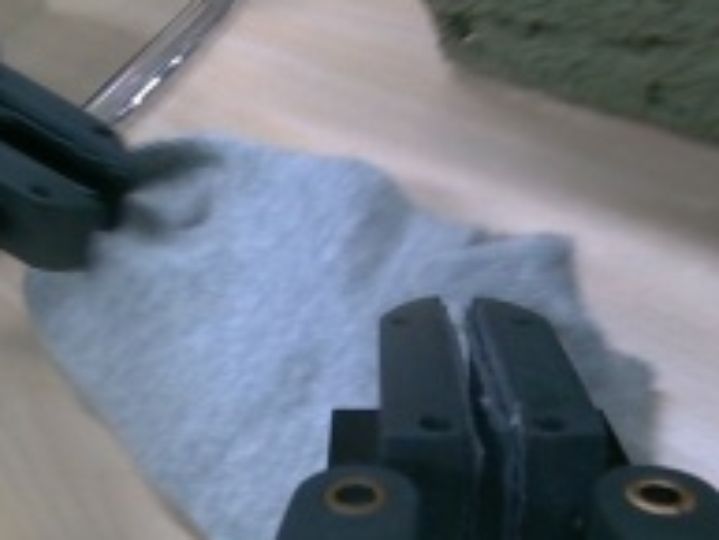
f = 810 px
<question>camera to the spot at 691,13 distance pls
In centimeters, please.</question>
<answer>The spot at 691,13 is at a depth of 14.4 cm.</answer>
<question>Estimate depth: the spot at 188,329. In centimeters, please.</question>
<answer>Seen from the camera, the spot at 188,329 lies at a depth of 17.8 cm.</answer>
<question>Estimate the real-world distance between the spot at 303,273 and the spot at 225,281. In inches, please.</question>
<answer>The direct distance between the spot at 303,273 and the spot at 225,281 works out to 0.7 in.</answer>
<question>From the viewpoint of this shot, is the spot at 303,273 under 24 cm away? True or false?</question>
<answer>true</answer>
